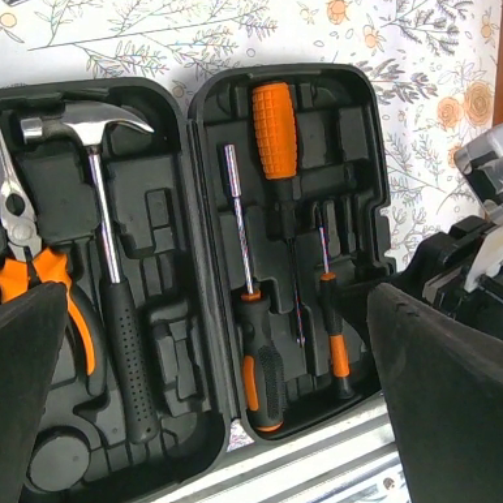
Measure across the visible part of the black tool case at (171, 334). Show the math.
True span ≈ 25.2 cm
Edge pixels: (138, 79), (190, 478)
Span in pixels = √((190 - 138)² + (478 - 79)²) = 402 px
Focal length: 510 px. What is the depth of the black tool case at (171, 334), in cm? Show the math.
Depth = focal length × true span / span in pixels = 510 × 25.2 / 402 = 32.0 cm
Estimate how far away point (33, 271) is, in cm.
27.9
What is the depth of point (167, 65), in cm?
32.5
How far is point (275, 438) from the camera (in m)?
0.353
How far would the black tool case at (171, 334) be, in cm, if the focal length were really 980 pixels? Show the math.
Depth = focal length × true span / span in pixels = 980 × 25.2 / 402 = 61.4 cm
